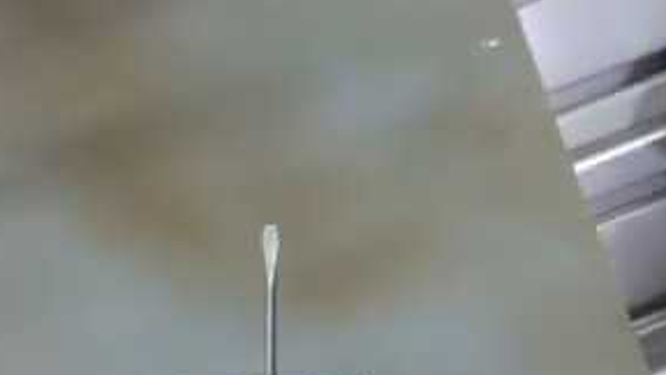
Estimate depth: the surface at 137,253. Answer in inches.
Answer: It's about 13.6 inches away.
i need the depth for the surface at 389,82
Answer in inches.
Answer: About 13.9 inches from the camera.
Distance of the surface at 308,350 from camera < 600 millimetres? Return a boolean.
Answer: True
